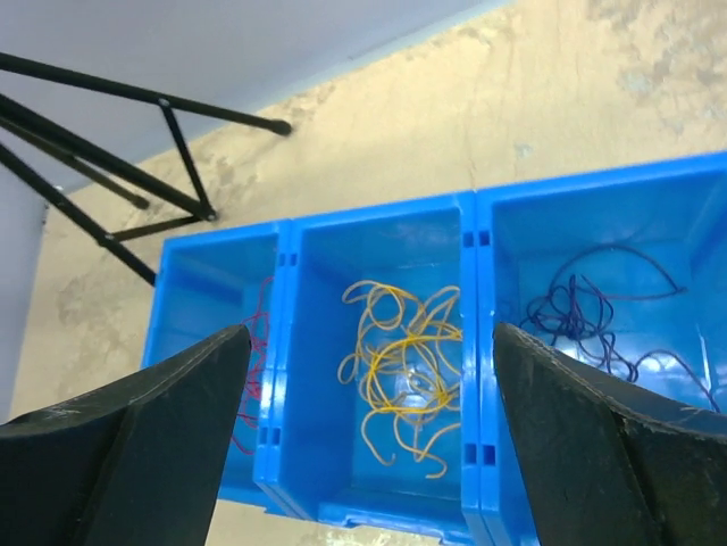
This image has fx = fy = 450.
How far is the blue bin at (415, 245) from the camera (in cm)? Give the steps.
Real size ~ 23.6 cm
Opposite edges: (359, 210), (373, 524)
Size in pixels = sqrt((373 - 359)**2 + (524 - 210)**2) = 314 px
Depth = focal length * real size / size in pixels = 450 * 23.6 / 314 = 33.8 cm
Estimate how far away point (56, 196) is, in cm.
38.1
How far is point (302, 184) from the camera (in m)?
0.528
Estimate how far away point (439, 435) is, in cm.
38.0
